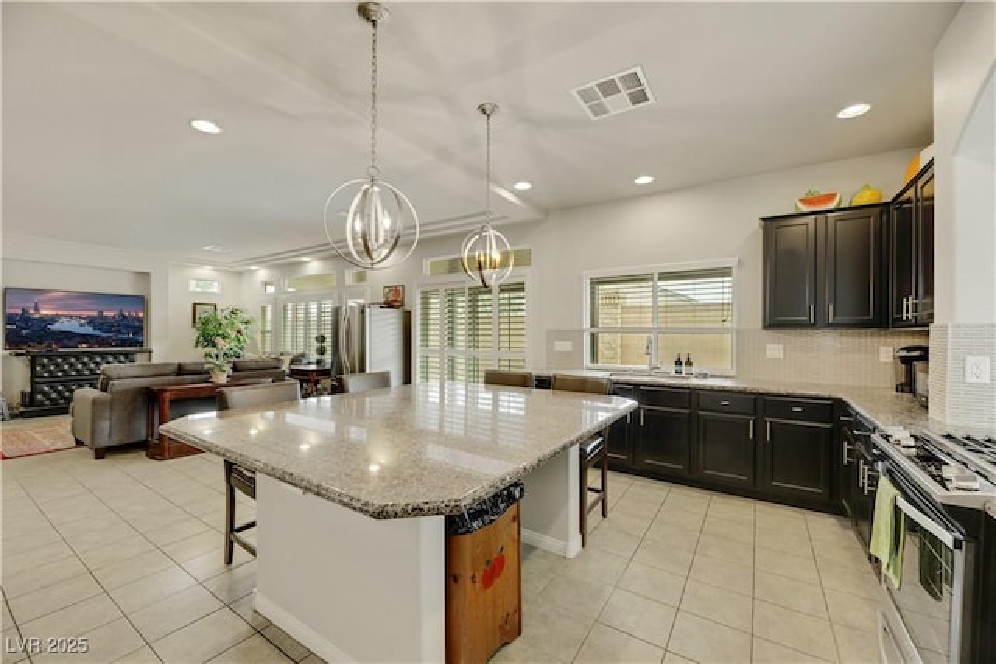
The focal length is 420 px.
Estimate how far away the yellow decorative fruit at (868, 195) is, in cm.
326.5
